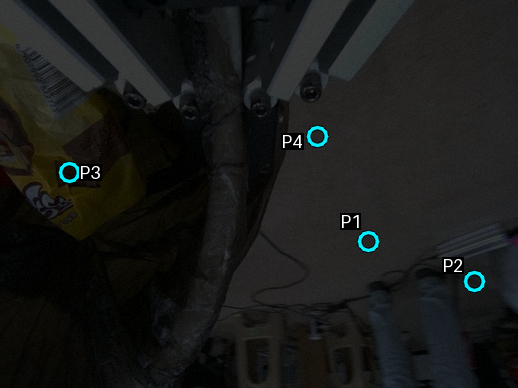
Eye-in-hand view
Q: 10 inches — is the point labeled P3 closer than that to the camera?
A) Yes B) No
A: A) Yes
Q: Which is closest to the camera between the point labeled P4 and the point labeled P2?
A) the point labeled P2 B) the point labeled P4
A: B) the point labeled P4
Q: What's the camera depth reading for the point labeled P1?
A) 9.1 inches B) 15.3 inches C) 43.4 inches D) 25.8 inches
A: C) 43.4 inches
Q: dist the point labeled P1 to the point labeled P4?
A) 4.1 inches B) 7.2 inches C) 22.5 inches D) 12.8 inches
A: C) 22.5 inches
